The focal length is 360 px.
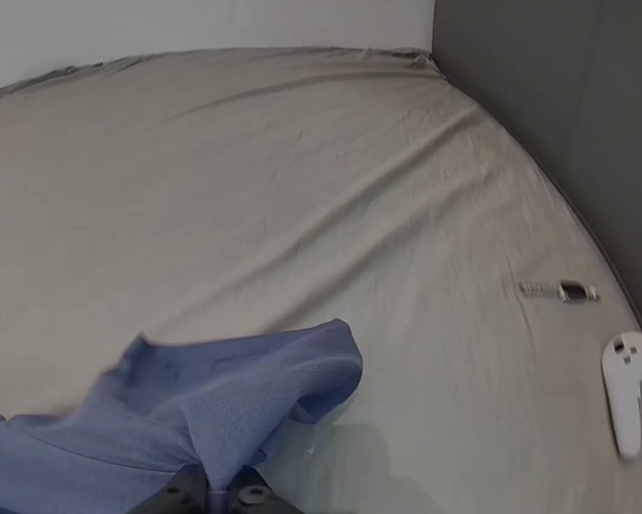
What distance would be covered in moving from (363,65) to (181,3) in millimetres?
608

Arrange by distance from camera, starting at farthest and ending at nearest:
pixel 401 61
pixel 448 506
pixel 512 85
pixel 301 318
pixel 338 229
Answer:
pixel 401 61
pixel 512 85
pixel 338 229
pixel 301 318
pixel 448 506

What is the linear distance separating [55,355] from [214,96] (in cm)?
63.0

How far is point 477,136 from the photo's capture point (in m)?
0.665

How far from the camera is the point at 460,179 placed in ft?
1.735

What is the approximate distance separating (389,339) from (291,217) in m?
0.186

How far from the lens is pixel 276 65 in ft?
2.951

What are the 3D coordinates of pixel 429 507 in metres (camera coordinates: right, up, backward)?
(0.090, -0.174, -0.215)

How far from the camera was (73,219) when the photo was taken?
15.75 inches

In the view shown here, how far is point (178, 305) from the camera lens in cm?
31.7

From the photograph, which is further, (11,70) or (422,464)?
(11,70)

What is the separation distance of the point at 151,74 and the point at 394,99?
65.1cm

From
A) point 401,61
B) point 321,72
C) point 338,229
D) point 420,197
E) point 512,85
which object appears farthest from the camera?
point 401,61

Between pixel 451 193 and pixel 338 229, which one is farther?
pixel 451 193

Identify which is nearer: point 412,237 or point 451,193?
point 412,237

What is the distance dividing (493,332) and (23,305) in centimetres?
49.5

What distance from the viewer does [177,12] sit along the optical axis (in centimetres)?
95.7

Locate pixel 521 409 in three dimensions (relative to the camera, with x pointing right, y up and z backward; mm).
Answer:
(188, -124, -278)

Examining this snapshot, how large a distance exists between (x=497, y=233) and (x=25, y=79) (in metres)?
1.577

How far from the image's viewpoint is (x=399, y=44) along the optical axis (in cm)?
110.6

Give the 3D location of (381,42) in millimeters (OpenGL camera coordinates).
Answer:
(239, 720, -1101)

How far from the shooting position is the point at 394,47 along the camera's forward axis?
43.73 inches

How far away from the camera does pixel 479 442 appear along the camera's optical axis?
254 millimetres
